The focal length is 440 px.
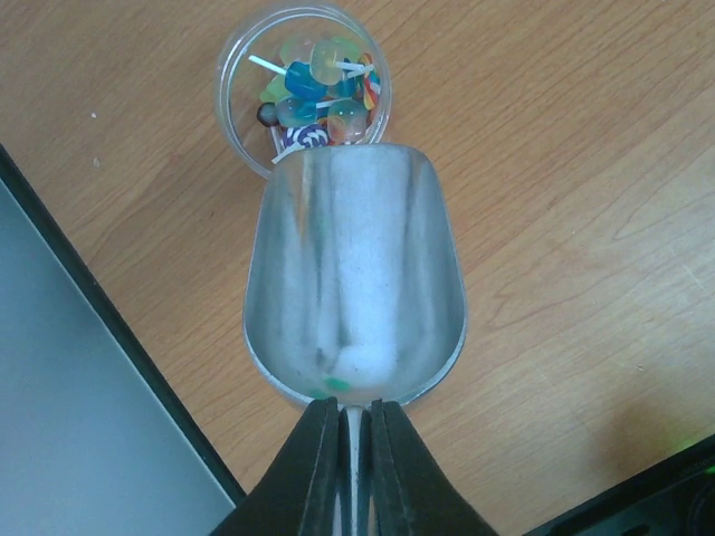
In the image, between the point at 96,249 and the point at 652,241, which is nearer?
the point at 652,241

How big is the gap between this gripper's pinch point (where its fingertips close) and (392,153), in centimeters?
8.0

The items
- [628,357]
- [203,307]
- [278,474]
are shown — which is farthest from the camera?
[203,307]

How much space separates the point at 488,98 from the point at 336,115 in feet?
0.284

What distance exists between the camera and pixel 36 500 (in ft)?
0.786

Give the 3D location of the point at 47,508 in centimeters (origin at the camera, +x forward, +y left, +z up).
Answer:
(24.2, 17.1, -13.4)

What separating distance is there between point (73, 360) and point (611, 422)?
358mm

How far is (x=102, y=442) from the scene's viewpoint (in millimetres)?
294

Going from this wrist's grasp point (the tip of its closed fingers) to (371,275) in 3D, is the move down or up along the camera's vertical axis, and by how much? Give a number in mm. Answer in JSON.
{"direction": "up", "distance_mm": 33}

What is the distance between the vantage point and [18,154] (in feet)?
0.967

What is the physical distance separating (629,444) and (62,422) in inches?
13.71

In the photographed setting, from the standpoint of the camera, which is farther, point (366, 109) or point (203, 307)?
point (203, 307)

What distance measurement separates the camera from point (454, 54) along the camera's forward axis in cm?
24.3

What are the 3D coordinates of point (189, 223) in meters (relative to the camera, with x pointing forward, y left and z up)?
(0.280, 0.105, 0.030)

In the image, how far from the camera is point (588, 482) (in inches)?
10.10

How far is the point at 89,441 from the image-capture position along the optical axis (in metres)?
0.287

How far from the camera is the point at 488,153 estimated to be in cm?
24.5

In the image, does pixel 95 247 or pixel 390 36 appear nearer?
pixel 390 36

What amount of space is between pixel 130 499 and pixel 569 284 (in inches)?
12.20

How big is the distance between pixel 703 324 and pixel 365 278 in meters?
0.225

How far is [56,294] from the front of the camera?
33.3 cm

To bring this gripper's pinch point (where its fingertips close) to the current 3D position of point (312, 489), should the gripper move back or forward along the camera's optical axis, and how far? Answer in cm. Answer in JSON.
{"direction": "back", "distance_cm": 3.7}

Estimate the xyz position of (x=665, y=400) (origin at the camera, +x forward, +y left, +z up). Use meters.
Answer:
(0.245, -0.177, -0.074)

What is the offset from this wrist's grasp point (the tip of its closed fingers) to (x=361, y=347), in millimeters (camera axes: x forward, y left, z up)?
(15, -1, 15)

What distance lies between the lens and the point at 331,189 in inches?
5.16

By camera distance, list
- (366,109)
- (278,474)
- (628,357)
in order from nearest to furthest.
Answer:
(278,474) → (366,109) → (628,357)

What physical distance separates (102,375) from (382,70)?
0.294 m
